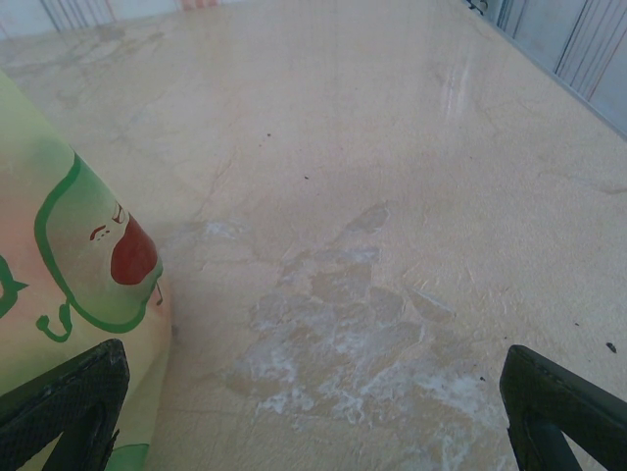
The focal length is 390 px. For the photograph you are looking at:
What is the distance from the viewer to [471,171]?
21.7cm

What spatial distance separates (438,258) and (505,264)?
30mm

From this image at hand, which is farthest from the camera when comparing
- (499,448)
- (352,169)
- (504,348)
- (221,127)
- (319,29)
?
(319,29)

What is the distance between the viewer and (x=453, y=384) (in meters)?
0.146

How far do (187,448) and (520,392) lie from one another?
0.114 meters

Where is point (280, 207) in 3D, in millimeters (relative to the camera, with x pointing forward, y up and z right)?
(210, 14, -17)

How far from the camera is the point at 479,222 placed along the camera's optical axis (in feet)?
0.636

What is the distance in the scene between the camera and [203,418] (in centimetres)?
14.5

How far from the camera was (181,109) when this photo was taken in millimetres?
277

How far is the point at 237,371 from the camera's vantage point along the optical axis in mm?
156

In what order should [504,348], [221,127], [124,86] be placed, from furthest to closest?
[124,86] → [221,127] → [504,348]

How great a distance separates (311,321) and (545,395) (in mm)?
101

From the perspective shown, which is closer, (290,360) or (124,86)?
(290,360)

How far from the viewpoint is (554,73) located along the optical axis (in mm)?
348

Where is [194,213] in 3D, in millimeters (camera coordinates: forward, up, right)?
(212, 11, -64)

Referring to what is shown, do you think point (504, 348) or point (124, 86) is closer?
point (504, 348)

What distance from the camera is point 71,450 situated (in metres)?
0.077

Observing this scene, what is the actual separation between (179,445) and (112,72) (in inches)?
11.88

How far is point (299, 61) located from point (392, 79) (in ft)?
0.256

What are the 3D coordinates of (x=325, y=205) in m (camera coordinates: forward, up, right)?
(0.209, 0.015, 0.008)

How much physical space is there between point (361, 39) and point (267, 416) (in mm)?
298

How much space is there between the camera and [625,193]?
0.199 m

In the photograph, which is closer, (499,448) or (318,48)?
(499,448)
